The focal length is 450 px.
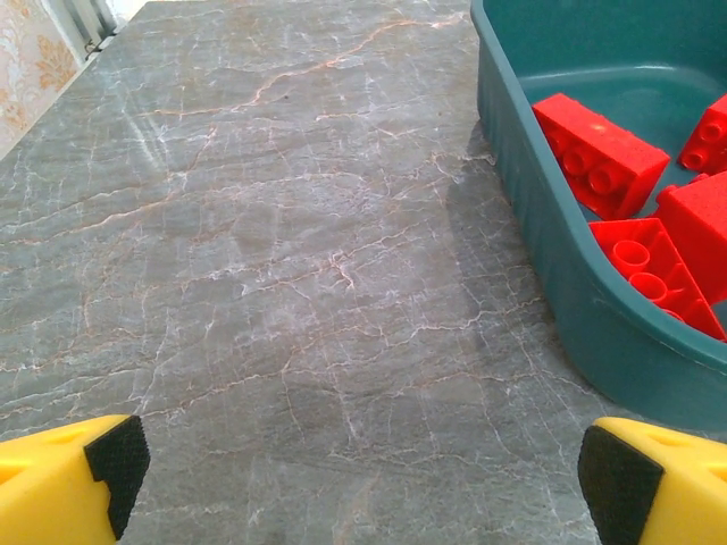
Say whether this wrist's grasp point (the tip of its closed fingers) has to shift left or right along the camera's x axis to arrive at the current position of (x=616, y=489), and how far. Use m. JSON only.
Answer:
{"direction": "right", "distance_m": 0.047}

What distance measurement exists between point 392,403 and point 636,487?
97mm

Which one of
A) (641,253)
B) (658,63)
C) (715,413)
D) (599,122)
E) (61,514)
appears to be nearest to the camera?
(61,514)

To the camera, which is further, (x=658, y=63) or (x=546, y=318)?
(x=658, y=63)

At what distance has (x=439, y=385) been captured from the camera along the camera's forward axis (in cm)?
16.9

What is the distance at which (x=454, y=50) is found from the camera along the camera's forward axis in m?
0.321

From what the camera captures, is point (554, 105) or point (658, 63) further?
point (658, 63)

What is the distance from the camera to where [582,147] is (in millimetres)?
204

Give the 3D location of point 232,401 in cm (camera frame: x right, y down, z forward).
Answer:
(-4.8, 4.9, 17.1)

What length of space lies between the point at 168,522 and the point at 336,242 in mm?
131

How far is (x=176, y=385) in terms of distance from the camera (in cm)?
17.6

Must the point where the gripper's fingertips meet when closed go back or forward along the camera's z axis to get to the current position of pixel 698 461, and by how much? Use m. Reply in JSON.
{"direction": "back", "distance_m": 0.023}

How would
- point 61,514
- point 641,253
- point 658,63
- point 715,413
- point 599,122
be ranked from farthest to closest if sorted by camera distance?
point 658,63
point 599,122
point 641,253
point 715,413
point 61,514

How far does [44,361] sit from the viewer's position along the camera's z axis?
7.33 inches

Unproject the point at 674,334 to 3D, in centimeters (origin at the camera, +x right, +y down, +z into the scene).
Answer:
(7.5, 1.4, 10.5)

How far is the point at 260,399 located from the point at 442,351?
0.073 m

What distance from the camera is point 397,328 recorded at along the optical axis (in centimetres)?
18.5

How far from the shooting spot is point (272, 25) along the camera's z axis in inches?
14.37

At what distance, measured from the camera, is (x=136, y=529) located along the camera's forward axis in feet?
0.478

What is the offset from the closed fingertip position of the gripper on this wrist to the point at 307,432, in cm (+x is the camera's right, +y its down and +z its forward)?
(-2.0, 2.3, 6.8)

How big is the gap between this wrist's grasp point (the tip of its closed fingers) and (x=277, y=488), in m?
0.075

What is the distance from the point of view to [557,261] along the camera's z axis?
155mm

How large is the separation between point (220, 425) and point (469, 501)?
92 mm

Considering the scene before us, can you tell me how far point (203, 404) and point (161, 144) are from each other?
177 mm

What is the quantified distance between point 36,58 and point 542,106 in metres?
0.415

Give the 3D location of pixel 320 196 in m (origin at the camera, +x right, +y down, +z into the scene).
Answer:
(-0.020, -0.040, 0.236)

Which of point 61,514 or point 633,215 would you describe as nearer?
point 61,514
